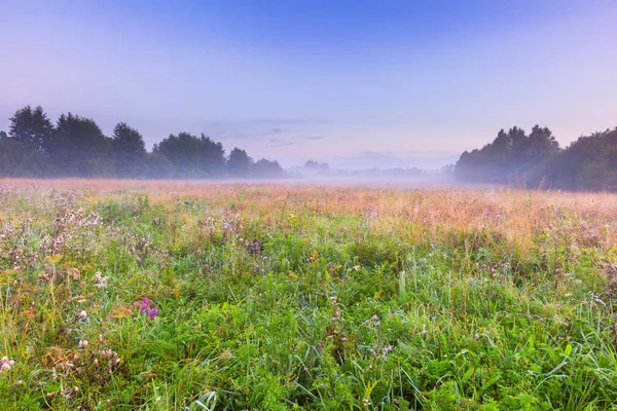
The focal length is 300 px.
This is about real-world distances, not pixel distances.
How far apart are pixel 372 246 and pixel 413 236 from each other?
36.9 inches

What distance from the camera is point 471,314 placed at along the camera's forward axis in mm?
2697

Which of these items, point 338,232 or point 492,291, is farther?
point 338,232

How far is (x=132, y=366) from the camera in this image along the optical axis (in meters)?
1.97

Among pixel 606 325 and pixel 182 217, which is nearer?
pixel 606 325

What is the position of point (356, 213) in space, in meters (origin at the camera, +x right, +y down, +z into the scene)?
(1.32, 0.21, 8.25)

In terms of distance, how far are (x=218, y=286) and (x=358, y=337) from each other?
1.76 m

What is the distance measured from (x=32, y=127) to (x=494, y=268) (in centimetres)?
6090

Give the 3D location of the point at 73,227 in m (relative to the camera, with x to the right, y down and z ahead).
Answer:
(-3.28, 0.31, 4.17)

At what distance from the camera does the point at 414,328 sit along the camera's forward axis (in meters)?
2.33

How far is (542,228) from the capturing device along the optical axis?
5.47m

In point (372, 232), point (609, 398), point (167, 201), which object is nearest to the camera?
point (609, 398)

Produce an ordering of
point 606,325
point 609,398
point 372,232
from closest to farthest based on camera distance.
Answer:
point 609,398, point 606,325, point 372,232

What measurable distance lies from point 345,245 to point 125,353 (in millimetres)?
3240

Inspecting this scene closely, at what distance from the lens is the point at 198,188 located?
19.1 m

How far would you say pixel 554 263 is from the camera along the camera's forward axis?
3.56m

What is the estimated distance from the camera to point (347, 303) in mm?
3180

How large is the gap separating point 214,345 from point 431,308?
6.47 ft

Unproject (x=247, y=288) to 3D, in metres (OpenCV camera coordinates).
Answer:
(-0.69, 0.94, 3.38)

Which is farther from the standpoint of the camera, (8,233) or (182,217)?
(182,217)

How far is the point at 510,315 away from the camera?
2641mm

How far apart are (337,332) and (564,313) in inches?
75.8

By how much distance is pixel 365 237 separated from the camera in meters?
5.10
